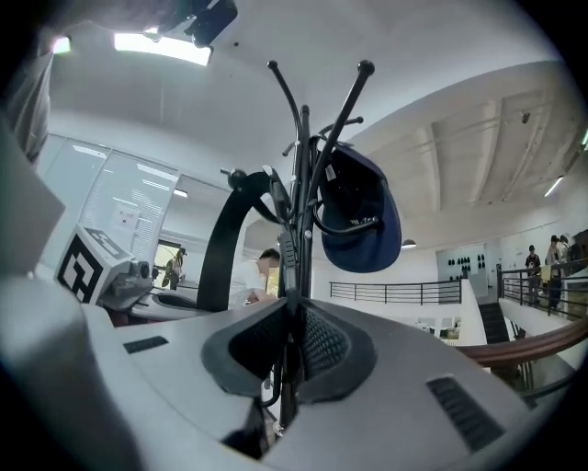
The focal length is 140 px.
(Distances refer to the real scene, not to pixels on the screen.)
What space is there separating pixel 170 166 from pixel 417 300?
763.9 centimetres

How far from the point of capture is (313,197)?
0.188 meters

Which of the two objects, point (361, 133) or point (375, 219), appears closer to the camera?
point (375, 219)

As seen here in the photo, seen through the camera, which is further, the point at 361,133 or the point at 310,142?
the point at 361,133

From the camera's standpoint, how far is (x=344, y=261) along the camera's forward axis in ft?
0.770

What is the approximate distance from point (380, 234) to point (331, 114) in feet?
4.775

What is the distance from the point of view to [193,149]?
1.541 meters

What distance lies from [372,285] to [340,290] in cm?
150.3

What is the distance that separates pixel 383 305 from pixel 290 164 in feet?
20.526

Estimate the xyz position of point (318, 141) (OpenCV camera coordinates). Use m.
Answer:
(0.053, -0.202, 0.272)

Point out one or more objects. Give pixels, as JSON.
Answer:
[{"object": "thin strap", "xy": [291, 277]}, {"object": "navy cap", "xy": [363, 222]}]

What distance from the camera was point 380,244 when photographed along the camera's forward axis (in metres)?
0.202

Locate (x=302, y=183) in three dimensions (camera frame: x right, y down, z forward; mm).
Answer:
(13, -73, 199)

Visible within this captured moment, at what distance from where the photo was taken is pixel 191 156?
1526 millimetres

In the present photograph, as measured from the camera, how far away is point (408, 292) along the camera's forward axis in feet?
13.946

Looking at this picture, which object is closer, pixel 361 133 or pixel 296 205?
pixel 296 205

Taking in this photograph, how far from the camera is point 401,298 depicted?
4373 millimetres

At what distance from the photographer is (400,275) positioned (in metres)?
4.630
